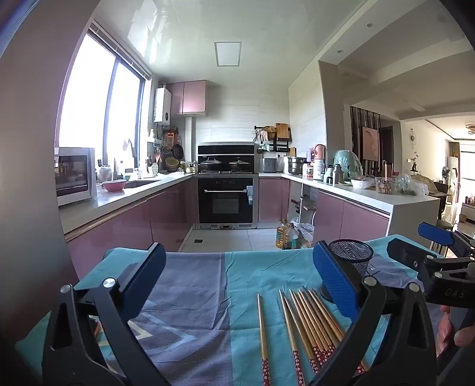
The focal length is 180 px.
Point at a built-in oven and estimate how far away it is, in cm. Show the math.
Position in the image: (226, 199)
Edge pixels: (198, 201), (257, 201)
Apparent span = 257 - 198 = 59 px
Real span: about 80.9 cm
Depth = focal length * real span / apparent span = 180 * 80.9 / 59 = 246.8 cm
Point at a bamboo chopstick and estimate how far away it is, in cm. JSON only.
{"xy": [263, 332], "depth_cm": 20.3}
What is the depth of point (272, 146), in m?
2.906
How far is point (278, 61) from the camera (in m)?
1.879
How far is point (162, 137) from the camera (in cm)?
253.0
